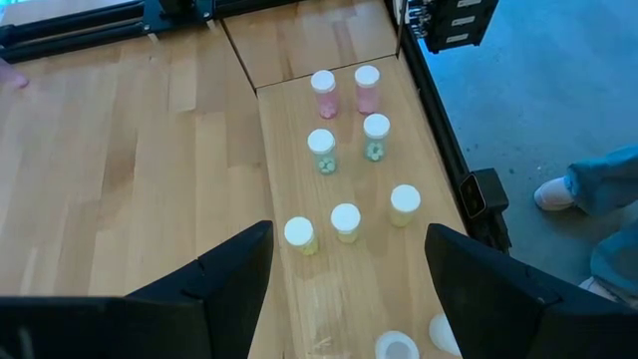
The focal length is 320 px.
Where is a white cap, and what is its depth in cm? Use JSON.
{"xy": [375, 123], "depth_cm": 33.0}
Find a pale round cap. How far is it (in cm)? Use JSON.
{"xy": [346, 215], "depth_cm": 29.5}
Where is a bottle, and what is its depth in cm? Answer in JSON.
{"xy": [322, 80], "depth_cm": 35.8}
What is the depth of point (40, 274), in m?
0.420
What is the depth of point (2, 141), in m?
0.520
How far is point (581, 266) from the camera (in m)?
1.096
